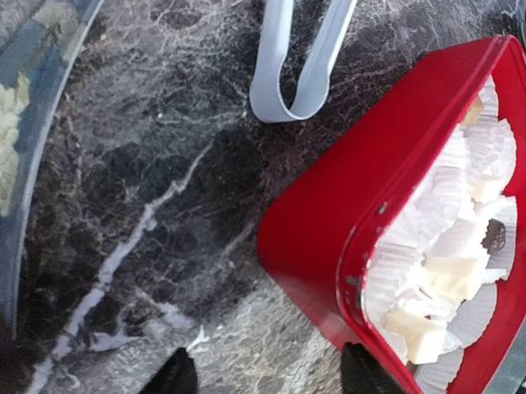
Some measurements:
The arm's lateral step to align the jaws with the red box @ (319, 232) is 1.4 centimetres to the right.
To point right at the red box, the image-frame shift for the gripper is up.
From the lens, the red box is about 9.1 centimetres away.
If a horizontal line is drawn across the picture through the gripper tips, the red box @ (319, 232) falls above it.
